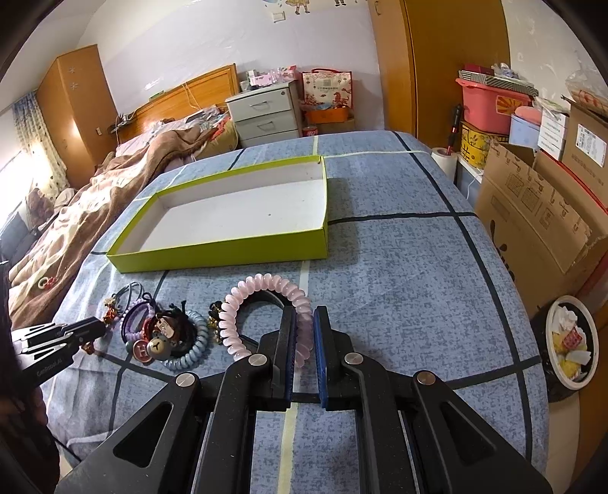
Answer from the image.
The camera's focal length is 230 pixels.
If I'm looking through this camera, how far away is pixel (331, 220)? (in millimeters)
Close to 231 mm.

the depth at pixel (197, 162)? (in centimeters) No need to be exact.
Looks like 48 cm.

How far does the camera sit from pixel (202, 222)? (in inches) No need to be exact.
Looks like 11 in.

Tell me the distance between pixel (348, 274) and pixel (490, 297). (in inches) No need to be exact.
About 5 in, straight-line.

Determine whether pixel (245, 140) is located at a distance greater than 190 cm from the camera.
No

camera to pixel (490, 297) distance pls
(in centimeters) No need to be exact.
Approximately 14 cm.

